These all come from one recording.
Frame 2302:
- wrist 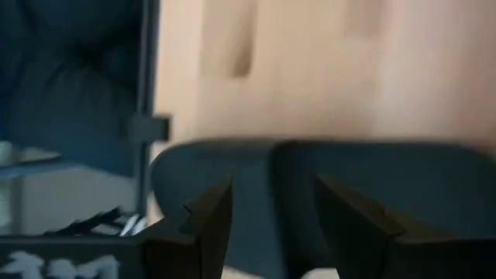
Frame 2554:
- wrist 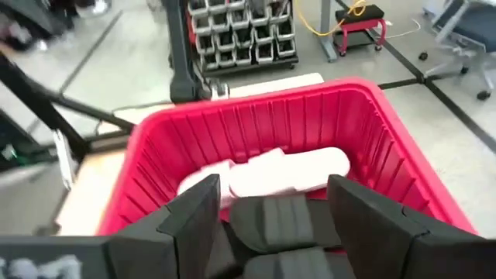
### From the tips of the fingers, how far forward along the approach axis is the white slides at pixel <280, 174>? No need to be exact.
34 centimetres

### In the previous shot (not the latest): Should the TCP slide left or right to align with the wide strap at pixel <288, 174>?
Right

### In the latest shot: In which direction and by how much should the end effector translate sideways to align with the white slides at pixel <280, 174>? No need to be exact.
5 centimetres to the right

